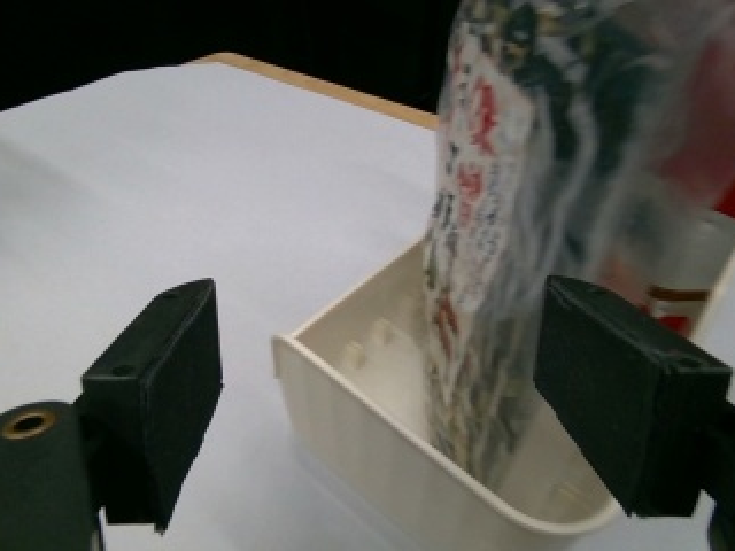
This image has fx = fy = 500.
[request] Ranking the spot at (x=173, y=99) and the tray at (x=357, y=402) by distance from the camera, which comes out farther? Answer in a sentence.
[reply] Of the pair the spot at (x=173, y=99) and the tray at (x=357, y=402), the one farther out is the spot at (x=173, y=99).
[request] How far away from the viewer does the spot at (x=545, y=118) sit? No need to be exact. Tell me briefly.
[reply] The camera is separated from the spot at (x=545, y=118) by 0.14m.
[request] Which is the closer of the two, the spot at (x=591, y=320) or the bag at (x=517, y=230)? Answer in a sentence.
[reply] Out of the spot at (x=591, y=320) and the bag at (x=517, y=230), closest to the camera is the spot at (x=591, y=320).
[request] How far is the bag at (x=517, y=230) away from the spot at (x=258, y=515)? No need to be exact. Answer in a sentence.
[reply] The real-world distance between the bag at (x=517, y=230) and the spot at (x=258, y=515) is approximately 0.17m.
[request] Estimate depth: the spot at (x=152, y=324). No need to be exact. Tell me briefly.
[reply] From the lens, the spot at (x=152, y=324) is about 0.08m away.
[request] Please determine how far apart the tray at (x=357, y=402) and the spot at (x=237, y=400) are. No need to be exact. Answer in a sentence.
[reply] The tray at (x=357, y=402) and the spot at (x=237, y=400) sit about 0.12m from each other.
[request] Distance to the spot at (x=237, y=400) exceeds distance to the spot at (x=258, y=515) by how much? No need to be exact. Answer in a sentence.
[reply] Along the optical axis, the spot at (x=237, y=400) is offset behind the spot at (x=258, y=515) by 0.05m.
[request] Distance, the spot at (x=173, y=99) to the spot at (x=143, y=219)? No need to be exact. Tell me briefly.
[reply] The spot at (x=173, y=99) and the spot at (x=143, y=219) are 0.25m apart.
